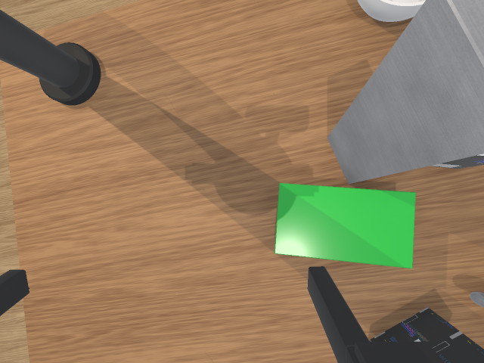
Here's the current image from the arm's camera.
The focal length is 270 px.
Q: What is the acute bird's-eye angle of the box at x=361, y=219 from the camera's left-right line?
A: 4 deg.
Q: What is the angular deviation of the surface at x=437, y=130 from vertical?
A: 0 deg.
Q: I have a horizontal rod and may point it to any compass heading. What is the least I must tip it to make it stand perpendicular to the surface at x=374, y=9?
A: 14 deg.
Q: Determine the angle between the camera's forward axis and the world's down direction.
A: 9 deg.
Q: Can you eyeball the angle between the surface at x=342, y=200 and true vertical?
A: 90 deg.
